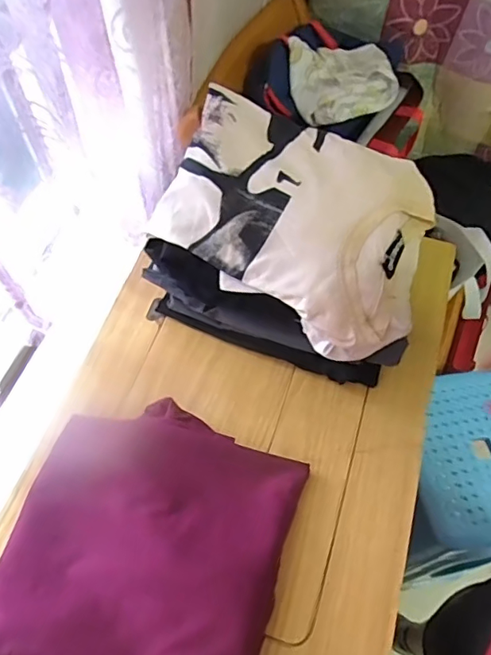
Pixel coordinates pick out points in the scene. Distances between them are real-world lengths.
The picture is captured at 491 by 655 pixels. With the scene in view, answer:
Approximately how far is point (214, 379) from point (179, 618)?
0.265 m

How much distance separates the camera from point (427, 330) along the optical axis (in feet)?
2.289

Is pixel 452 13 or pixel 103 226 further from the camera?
pixel 452 13

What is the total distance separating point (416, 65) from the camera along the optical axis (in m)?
1.009

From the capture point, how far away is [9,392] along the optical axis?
0.644 metres

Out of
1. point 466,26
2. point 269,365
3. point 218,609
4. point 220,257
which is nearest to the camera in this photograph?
point 218,609

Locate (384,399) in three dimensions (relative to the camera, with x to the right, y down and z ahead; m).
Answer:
(0.171, 0.088, 0.626)

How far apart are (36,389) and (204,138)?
38.2cm

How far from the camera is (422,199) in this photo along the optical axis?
63.2 centimetres

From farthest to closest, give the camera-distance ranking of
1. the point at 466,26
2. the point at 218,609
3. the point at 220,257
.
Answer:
1. the point at 466,26
2. the point at 220,257
3. the point at 218,609

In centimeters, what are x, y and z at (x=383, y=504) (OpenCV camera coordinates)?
(15.2, 19.5, 56.4)

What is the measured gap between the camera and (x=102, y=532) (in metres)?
0.522

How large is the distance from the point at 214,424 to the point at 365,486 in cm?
18.5

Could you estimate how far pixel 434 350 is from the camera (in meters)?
0.688

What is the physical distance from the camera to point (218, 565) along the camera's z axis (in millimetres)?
500

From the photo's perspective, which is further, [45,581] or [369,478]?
[369,478]

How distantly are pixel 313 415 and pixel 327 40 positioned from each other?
705 millimetres

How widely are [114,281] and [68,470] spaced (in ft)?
0.885

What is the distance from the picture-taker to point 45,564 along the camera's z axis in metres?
0.510

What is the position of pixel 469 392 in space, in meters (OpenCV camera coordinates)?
(0.406, 0.117, 0.924)

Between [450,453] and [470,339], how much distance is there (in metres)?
0.413

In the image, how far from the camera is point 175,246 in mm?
572

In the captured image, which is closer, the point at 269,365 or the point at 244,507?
the point at 244,507
